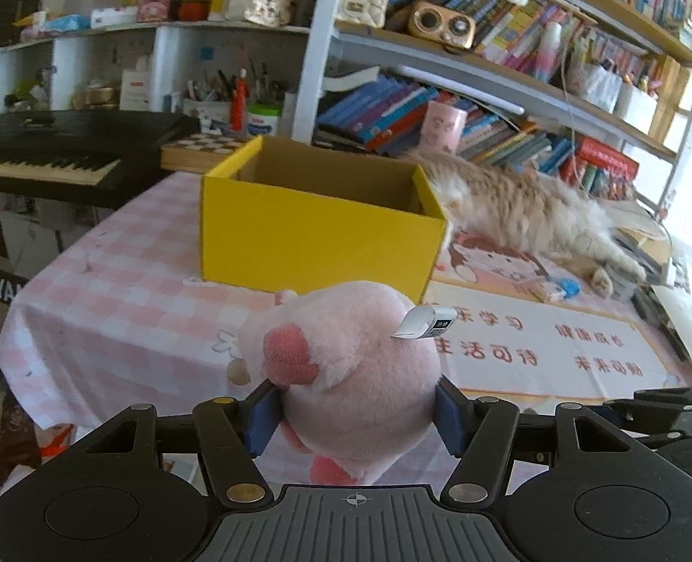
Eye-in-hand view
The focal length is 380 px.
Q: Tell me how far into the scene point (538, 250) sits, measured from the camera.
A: Approximately 0.63 metres.
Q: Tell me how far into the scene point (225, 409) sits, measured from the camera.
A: Approximately 0.10 metres.
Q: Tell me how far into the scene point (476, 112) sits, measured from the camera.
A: Approximately 0.76 metres.
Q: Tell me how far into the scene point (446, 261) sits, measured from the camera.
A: Approximately 0.53 metres.
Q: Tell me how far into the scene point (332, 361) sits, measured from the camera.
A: Approximately 0.11 metres.
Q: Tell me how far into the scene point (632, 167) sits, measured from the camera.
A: Approximately 0.77 metres.
